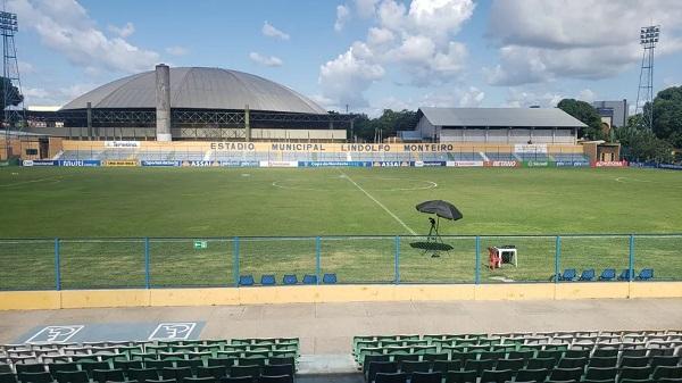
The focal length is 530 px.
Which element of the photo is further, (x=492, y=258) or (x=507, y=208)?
(x=507, y=208)

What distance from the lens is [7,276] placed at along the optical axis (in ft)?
57.8

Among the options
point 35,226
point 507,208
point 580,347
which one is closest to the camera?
point 580,347

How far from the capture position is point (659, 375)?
8.70 m

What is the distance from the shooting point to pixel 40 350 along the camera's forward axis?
32.2 ft

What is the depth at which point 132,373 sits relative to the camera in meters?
8.36

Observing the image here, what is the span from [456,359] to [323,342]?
4.23 metres

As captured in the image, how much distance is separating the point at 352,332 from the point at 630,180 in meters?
59.5

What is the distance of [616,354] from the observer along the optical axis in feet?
30.7

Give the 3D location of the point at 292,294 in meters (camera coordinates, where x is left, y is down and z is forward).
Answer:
(1.43, 3.05, 15.58)

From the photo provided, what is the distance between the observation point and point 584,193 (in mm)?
46344

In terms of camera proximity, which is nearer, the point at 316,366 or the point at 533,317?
the point at 316,366

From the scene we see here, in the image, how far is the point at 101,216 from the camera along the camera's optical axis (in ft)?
105

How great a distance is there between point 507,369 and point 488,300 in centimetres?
739

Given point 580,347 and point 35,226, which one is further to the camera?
point 35,226

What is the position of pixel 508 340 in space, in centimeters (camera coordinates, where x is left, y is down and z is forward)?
(-337, 299, 1061)

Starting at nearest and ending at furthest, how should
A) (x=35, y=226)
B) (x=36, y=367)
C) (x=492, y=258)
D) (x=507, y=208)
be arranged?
(x=36, y=367)
(x=492, y=258)
(x=35, y=226)
(x=507, y=208)

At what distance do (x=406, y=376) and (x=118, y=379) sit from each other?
4.55m

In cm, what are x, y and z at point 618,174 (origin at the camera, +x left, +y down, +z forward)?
(-3800, -233, 7219)

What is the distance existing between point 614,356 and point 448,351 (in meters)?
2.86

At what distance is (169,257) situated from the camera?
20.8 meters

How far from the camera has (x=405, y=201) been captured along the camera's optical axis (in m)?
40.3

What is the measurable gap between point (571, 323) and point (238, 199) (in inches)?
1209
